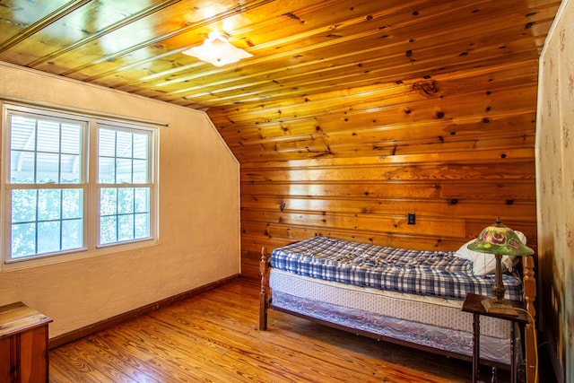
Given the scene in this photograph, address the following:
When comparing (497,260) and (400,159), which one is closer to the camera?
(497,260)

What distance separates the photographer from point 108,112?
10.2ft

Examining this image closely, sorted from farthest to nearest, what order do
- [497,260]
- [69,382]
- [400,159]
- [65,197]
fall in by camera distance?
[400,159] → [65,197] → [69,382] → [497,260]

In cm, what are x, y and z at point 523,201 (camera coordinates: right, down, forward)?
(218, 9, 290)

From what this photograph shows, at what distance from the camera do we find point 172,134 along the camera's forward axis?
3.73 meters

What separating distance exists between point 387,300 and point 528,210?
1630 millimetres

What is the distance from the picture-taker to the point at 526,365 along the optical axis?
1872mm

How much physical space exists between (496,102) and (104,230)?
12.3 ft

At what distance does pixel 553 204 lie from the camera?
6.97 feet

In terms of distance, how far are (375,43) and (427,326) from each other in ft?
6.66

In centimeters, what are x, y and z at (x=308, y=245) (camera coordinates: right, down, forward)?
(23, 58, 342)

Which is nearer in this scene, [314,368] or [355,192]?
[314,368]

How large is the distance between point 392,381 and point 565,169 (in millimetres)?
1736

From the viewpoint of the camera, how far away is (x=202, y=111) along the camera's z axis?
4078 millimetres

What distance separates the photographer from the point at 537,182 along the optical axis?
2.79 meters

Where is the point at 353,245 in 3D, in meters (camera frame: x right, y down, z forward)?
(0.77, 0.62, 3.61)

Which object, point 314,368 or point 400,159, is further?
point 400,159

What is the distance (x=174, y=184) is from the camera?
12.3ft

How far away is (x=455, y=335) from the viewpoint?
87.1 inches

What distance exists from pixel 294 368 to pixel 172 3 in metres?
2.53

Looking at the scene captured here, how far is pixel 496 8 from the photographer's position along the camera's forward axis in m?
1.69

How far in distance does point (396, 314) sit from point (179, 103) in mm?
3195

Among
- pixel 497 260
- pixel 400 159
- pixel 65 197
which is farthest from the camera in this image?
pixel 400 159
